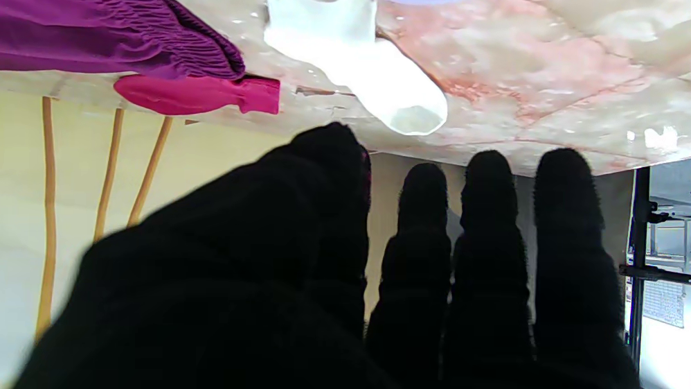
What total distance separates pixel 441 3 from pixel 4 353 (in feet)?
2.166

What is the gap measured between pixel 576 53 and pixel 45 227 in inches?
26.84

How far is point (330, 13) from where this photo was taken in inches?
8.28

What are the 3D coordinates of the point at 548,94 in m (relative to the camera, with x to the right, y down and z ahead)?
(0.157, -0.077, 0.277)

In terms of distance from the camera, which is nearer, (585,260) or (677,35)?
(585,260)

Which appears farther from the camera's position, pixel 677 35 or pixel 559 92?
pixel 559 92

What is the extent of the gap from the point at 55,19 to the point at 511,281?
31.3cm

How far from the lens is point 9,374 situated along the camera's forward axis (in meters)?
0.522

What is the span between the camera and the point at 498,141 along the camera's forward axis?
0.418 metres

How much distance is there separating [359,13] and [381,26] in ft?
0.079

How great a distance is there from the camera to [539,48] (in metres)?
0.218

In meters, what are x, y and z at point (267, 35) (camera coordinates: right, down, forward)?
(-0.047, -0.098, 0.239)

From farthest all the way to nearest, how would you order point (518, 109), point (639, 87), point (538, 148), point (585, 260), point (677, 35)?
1. point (538, 148)
2. point (518, 109)
3. point (639, 87)
4. point (677, 35)
5. point (585, 260)

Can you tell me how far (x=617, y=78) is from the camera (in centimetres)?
23.5

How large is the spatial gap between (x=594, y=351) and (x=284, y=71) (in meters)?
0.293

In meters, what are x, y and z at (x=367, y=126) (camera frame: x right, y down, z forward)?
(0.026, -0.077, 0.428)

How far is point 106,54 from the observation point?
0.291 m

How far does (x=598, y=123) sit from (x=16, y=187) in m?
0.738

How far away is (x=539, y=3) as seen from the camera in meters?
0.179

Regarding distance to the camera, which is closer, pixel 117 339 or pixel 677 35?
pixel 117 339

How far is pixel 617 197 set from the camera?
596 mm

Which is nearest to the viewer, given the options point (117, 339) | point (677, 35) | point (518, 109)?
point (117, 339)

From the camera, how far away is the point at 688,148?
33.6 cm
